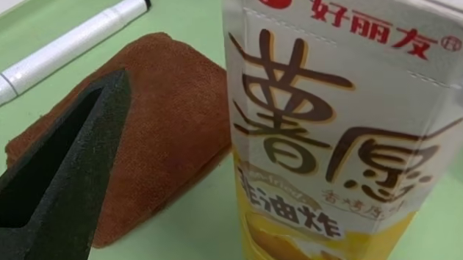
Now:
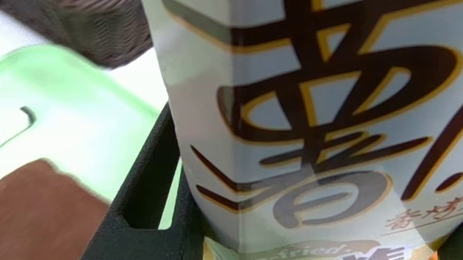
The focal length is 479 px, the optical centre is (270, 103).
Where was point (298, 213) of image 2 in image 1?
moved
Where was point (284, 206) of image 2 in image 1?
moved
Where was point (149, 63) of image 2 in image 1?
out of view
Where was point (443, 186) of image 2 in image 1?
on the gripper
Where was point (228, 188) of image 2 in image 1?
on the gripper
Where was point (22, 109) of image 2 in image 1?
out of view
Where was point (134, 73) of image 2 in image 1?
out of view
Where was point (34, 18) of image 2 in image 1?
out of view
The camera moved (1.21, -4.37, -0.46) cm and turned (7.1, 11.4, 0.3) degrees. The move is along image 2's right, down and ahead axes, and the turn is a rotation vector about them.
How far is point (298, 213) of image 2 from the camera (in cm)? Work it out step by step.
Match in image 1: it moved, so can't triangulate
Depth by eye ~ 7.3 cm
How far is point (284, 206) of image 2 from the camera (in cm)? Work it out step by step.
Match in image 1: it moved, so can't triangulate
Depth by eye ~ 7.0 cm
